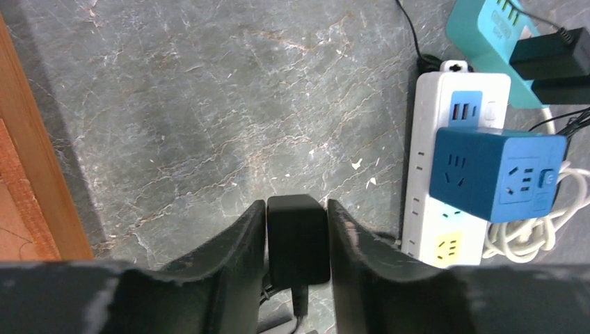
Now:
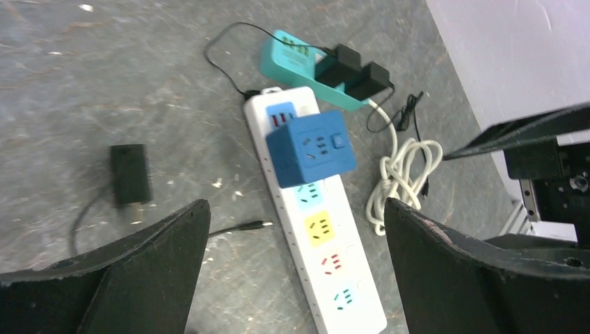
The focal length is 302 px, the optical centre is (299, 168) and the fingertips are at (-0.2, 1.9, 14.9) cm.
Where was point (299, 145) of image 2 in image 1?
[504, 173]
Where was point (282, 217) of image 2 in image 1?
[409, 222]
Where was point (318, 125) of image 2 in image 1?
[535, 153]
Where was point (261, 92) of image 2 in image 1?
[442, 64]
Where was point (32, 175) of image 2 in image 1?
[173, 109]
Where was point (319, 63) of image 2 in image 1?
[522, 41]
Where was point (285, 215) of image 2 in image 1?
[417, 223]
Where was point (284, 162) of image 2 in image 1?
[460, 177]
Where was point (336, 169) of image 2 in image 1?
[526, 212]
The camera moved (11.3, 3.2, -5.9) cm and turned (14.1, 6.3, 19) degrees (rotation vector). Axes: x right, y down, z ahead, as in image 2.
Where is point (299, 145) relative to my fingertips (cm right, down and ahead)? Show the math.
Same point in image 1: (504, 173)
Lens distortion: small
Without the rotation = (504, 173) rotated by (-14.1, -6.3, -19) degrees = (463, 186)
Parallax in x = 463 - 299 = 164 px
Pixels from centre = 463 - 299 = 164 px
Depth = (focal length × move right - pixels from centre × move ahead) / parallax = (302 × 11.3 - 164 × (-5.9)) / 164 = (3412.6 - (-967.6)) / 164 = 4380.2 / 164 = 26.7 cm
Right of the camera = (x - centre x) × depth / focal length = (299 - 299) × 26.7 / 302 = 0.0 cm
Down from the camera = (y - centre y) × depth / focal length = (145 - 168) × 26.7 / 302 = -2.0 cm
From the fingertips = (right, down, depth) - fingertips = (0.0, -2.0, 26.7) - (-0.2, 1.9, 14.9) = (0.2, -3.9, 11.8) cm
Between the fingers? no
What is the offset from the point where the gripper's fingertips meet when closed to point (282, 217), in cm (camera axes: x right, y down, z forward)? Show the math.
Same point in image 1: (409, 222)
Lens distortion: small
Without the rotation = (409, 222) rotated by (-14.1, -6.3, -19) degrees = (403, 263)
Parallax in x = 403 - 282 = 121 px
Pixels from centre = 403 - 299 = 104 px
Depth = (focal length × move right - pixels from centre × move ahead) / parallax = (302 × 11.3 - 104 × (-5.9)) / 121 = (3412.6 - (-613.6)) / 121 = 4026.2 / 121 = 33.3 cm
Right of the camera = (x - centre x) × depth / focal length = (282 - 299) × 33.3 / 302 = -1.9 cm
Down from the camera = (y - centre y) × depth / focal length = (217 - 168) × 33.3 / 302 = 5.4 cm
From the fingertips = (right, down, depth) - fingertips = (-1.9, 5.4, 33.3) - (-0.2, 1.9, 14.9) = (-1.7, 3.5, 18.4) cm
Between the fingers? no
